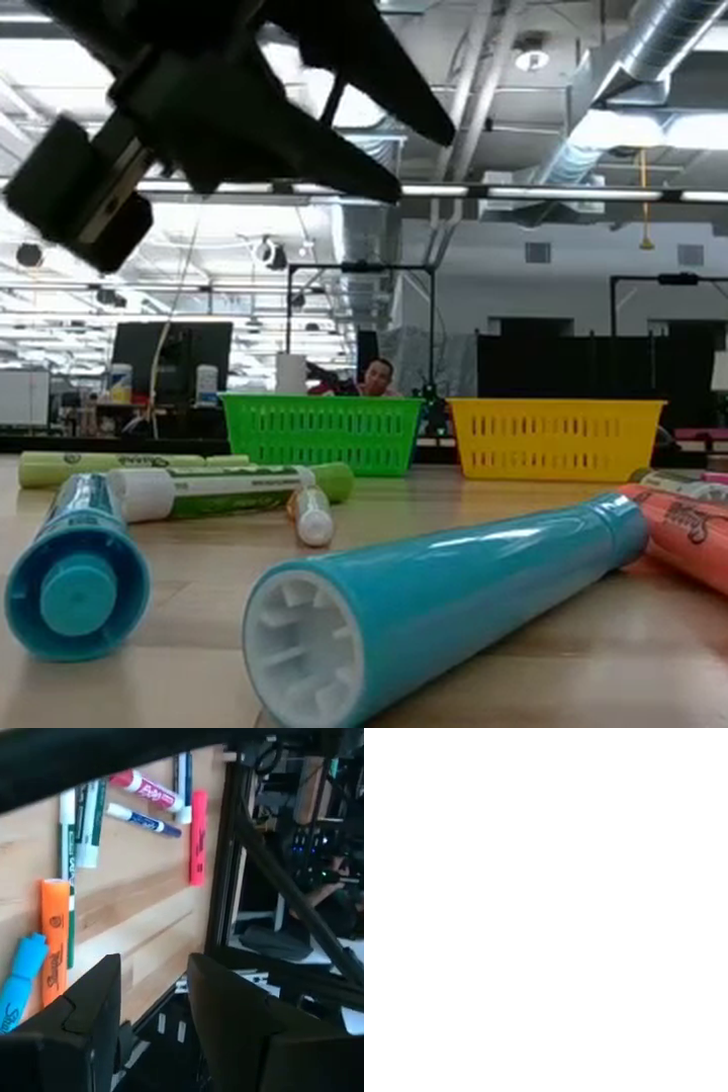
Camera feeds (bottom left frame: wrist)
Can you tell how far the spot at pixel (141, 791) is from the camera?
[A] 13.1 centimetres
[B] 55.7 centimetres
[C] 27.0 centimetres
C
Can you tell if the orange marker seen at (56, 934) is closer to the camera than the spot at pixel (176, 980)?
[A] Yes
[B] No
A
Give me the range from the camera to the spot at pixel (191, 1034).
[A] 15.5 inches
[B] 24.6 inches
B
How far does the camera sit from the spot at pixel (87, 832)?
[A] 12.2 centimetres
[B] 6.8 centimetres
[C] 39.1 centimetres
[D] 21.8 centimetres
D
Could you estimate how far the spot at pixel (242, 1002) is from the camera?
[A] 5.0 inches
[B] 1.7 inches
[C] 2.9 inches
C
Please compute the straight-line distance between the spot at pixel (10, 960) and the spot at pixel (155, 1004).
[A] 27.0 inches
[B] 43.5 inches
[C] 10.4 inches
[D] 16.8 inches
C
